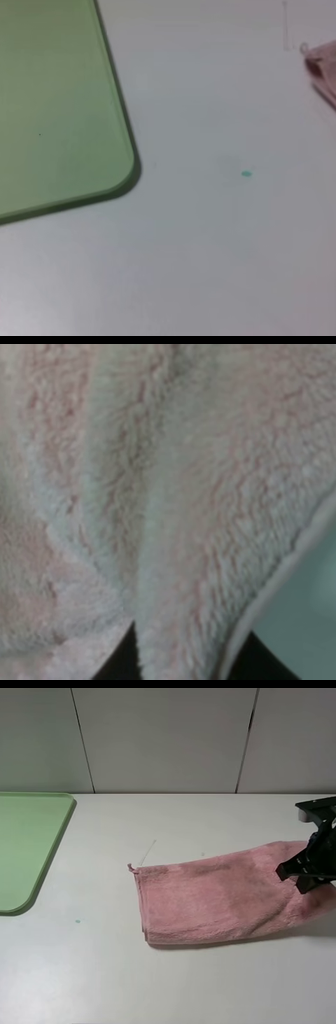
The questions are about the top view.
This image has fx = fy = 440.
- Give me the side offset to the tray near (x=9, y=97), measured from the fingertips.
Options: 0.158 m right | 0.158 m left
- 0.158 m left
- Depth to the tray near (x=9, y=97), please.
Options: 0.227 m | 0.468 m | 0.968 m | 0.110 m
- 0.468 m
